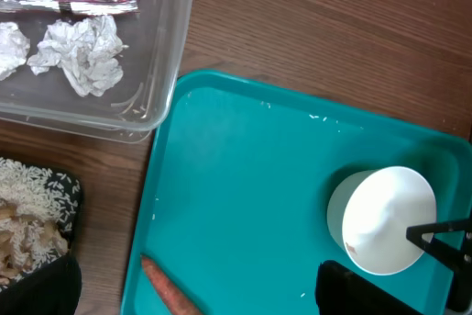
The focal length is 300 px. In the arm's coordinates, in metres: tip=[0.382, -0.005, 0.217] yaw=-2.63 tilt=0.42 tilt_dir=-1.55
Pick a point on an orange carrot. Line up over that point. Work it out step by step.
Orange carrot: at (176, 296)
Going straight down, the gripper lands at: (154, 180)
Offset right in the picture ~ 0.021 m
Offset up in the picture ~ -0.121 m
Picture right, in the arm's axes = (cos(yaw), sin(yaw)) = (cos(-2.63), sin(-2.63)) = (-0.872, -0.490)
Picture up, in the arm's axes = (-sin(yaw), cos(yaw)) = (0.490, -0.872)
Move = offset right * picture right + offset up * picture up = 0.021 * (-0.872, -0.490) + (-0.121) * (0.490, -0.872) = (-0.078, 0.095) m
Target = tip + move = (0.382, -0.005) + (-0.078, 0.095) = (0.304, 0.090) m
Distance to move = sqrt((-0.078)**2 + 0.095**2) = 0.123 m
Lined up already (within 0.02 m)? 0.123 >= 0.02, so no
